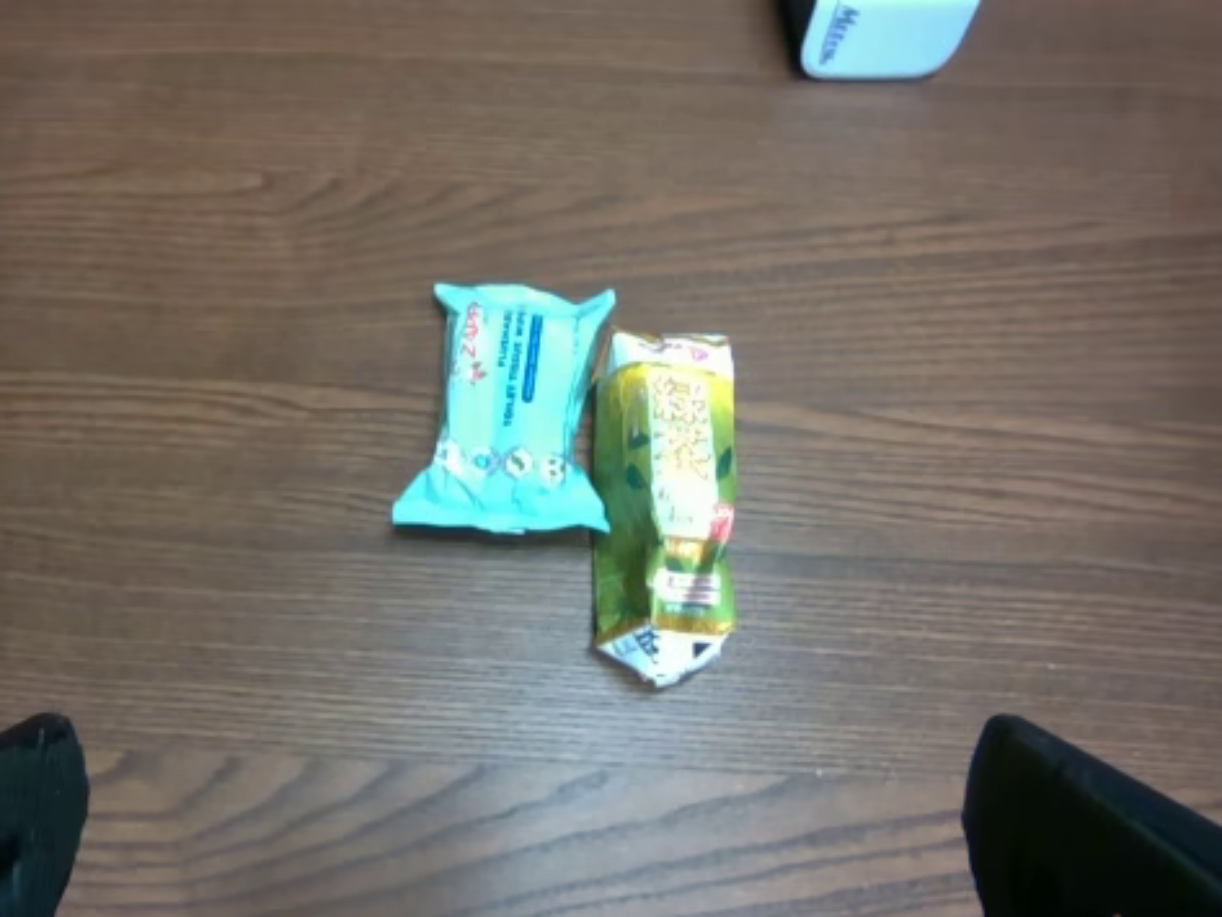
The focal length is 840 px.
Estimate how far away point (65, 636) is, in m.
0.336
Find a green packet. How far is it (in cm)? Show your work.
Location: (667, 473)
Edges: (666, 337), (666, 685)
Size in pixels = 685 − 337 = 348 px
Physical size ≈ 14.0 cm
Distance = focal length × physical size / size in pixels = 840 × 14.0 / 348 = 33.8 cm
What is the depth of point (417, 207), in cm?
42.8
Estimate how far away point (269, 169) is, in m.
0.435
